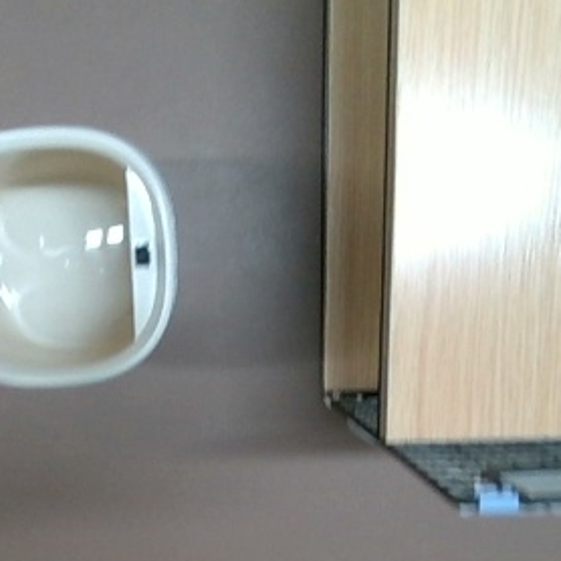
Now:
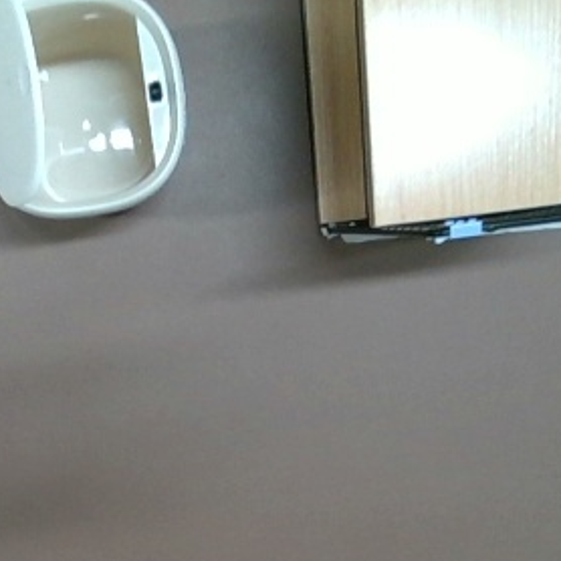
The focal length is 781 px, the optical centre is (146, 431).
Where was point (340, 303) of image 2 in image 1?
[337, 476]
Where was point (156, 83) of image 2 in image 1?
[143, 247]
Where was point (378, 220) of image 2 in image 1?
[390, 435]
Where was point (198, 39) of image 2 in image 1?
[203, 174]
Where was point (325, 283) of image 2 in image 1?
[323, 453]
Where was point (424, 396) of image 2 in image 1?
out of view
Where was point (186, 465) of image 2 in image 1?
out of view
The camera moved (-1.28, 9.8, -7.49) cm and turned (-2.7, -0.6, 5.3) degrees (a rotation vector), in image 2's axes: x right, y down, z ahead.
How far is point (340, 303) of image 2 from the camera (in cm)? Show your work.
Same point in image 1: (337, 476)
Lens distortion: small
Without the rotation = (337, 476) rotated by (2.7, 0.6, -5.3) degrees = (347, 421)
Shift in y = 421 - 303 = 118 px
Pixels from centre = 421 - 431 = -10 px
Depth = (focal length * move down - pixels from centre * move ahead) / shift = (781 * 9.8 - (-10) * (-7.49)) / 118 = (7653.8 - 74.9) / 118 = 7578.9 / 118 = 64.2 cm
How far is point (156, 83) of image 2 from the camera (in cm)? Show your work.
Same point in image 1: (143, 247)
Lens distortion: small
Without the rotation = (143, 247) rotated by (2.7, 0.6, -5.3) degrees = (132, 208)
Shift in y = 208 - 83 = 125 px
Pixels from centre = 208 - 431 = -223 px
Depth = (focal length * move down - pixels from centre * move ahead) / shift = (781 * 9.8 - (-223) * (-7.49)) / 125 = (7653.8 - 1670.27) / 125 = 5983.53 / 125 = 47.9 cm
